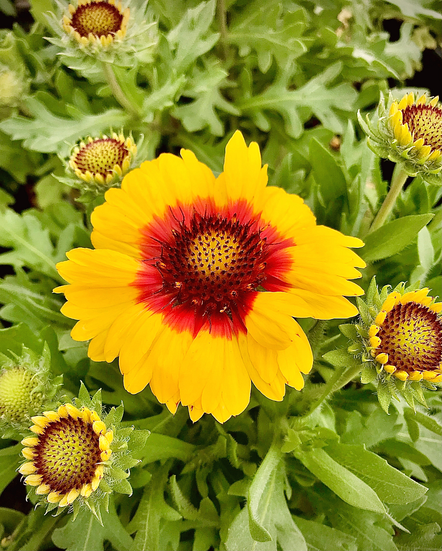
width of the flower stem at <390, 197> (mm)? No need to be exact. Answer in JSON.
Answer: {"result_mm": 3}
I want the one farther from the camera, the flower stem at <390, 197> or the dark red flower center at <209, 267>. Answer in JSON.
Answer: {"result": "flower stem"}
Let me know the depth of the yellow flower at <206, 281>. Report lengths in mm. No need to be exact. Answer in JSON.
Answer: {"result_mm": 135}
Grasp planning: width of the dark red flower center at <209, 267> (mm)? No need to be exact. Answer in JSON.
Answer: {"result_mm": 39}
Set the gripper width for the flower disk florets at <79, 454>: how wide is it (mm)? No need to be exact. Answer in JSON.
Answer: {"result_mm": 27}
